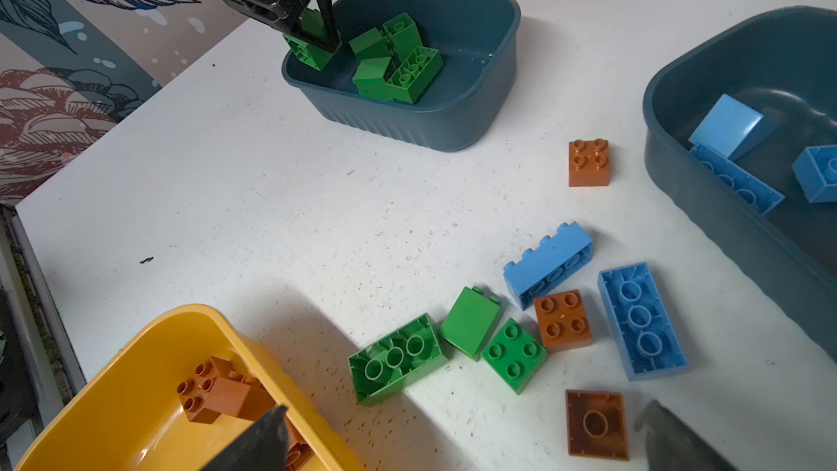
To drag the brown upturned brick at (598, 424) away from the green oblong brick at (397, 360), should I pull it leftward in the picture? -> no
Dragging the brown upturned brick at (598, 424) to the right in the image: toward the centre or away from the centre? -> away from the centre
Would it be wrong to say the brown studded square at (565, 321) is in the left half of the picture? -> yes
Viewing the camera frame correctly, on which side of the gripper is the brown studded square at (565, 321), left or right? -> right
